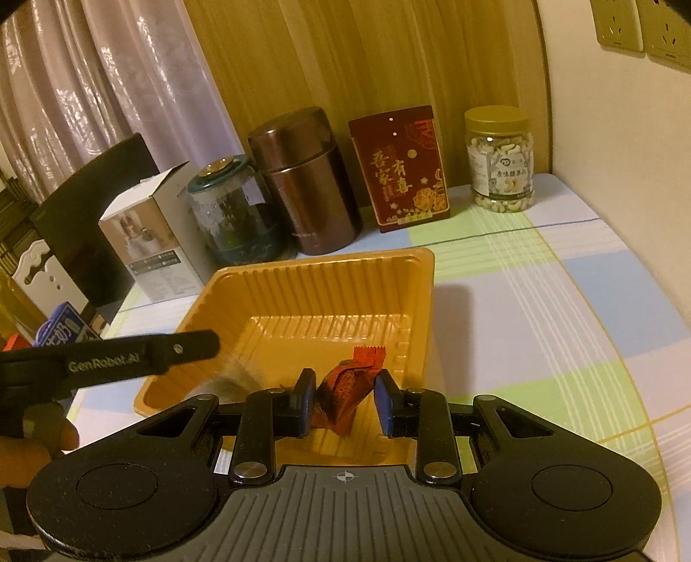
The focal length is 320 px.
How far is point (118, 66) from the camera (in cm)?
88.4
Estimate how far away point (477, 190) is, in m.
0.433
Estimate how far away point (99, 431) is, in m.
0.325
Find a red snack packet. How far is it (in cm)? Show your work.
Position in the image: (349, 383)
Endpoints: (327, 375), (366, 396)
Span in pixels = √((366 − 327)² + (396 − 375)²) = 44 px
Real span ≈ 1.9 cm
Depth = focal length × real span / span in pixels = 320 × 1.9 / 44 = 13.8 cm
